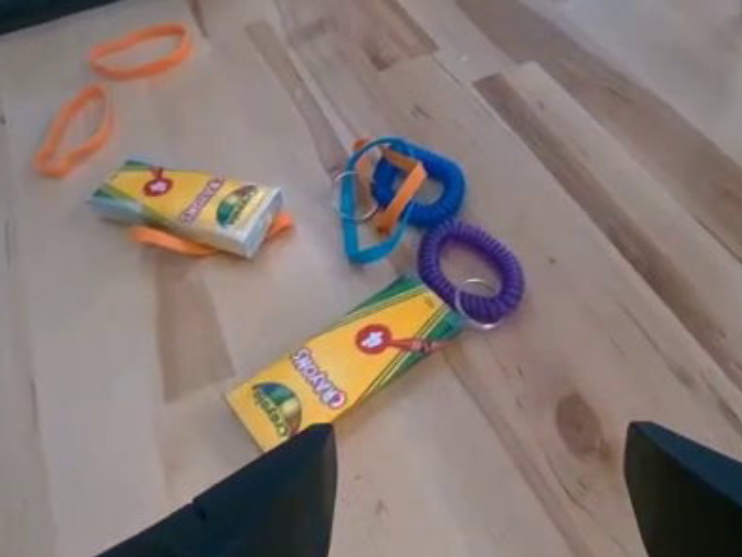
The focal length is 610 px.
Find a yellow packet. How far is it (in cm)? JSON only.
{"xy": [391, 331], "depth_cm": 25.7}
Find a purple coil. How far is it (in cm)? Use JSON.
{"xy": [488, 310], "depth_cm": 26.8}
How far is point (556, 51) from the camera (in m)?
0.378
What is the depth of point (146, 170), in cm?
31.8
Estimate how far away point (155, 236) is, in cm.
29.4
